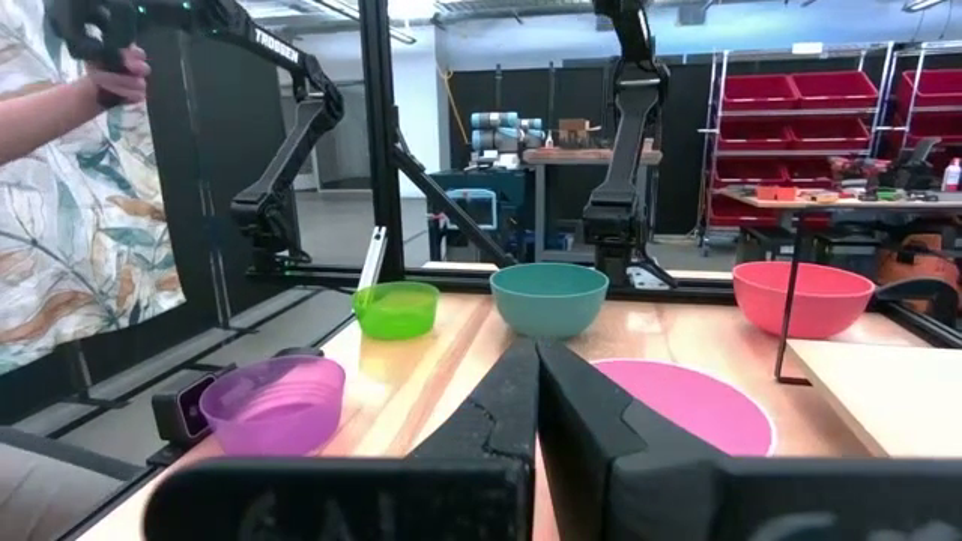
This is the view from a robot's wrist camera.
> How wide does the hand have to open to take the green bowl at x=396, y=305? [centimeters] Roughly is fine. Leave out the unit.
11
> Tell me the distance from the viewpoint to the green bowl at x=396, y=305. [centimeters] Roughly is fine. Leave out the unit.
67
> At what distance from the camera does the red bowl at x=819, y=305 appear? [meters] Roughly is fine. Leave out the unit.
0.53
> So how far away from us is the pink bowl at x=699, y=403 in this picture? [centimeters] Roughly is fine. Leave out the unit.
36
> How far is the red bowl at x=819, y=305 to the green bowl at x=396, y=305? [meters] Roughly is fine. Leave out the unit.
0.51
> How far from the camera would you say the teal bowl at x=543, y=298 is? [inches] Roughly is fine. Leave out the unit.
22
